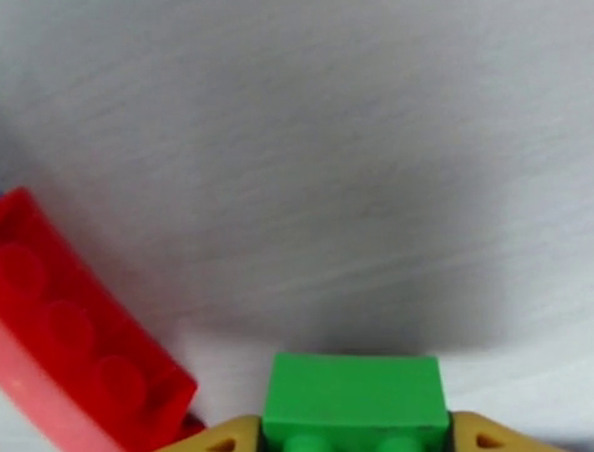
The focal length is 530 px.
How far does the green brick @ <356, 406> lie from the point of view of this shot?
About 8.7 centimeters.
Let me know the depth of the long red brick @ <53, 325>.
About 9.1 centimeters.
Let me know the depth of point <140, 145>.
About 9.7 centimeters.
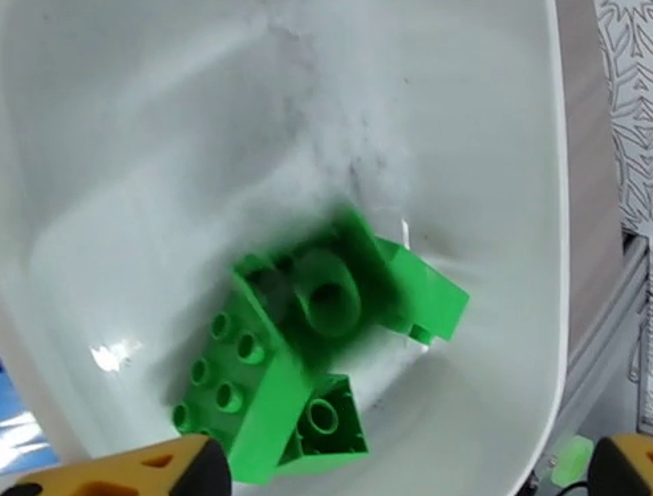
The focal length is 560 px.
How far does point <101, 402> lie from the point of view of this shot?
About 15.3 centimeters.
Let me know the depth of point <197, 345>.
About 17.2 centimeters.
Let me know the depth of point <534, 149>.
About 16.1 centimeters.
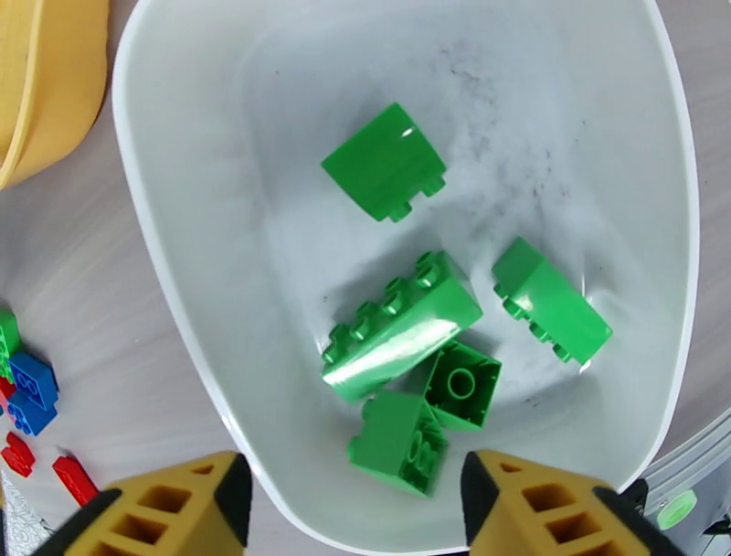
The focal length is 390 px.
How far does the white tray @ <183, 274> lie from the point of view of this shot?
About 10.6 centimeters.
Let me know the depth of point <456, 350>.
About 15.4 centimeters.
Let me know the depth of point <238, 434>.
About 11.8 centimeters.
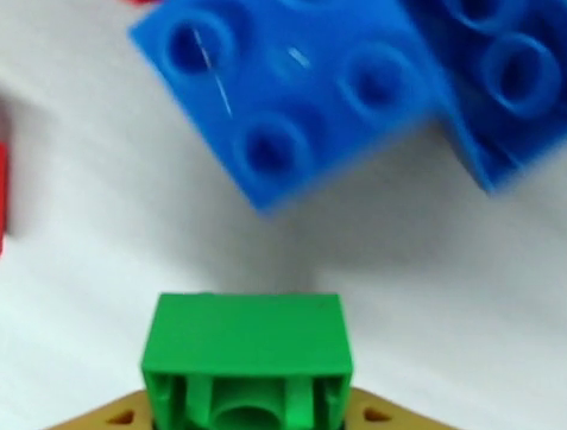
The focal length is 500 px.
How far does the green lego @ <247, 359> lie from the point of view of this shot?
About 7.2 centimeters.
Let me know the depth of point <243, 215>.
About 11.2 centimeters.
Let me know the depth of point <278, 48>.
About 5.9 centimeters.
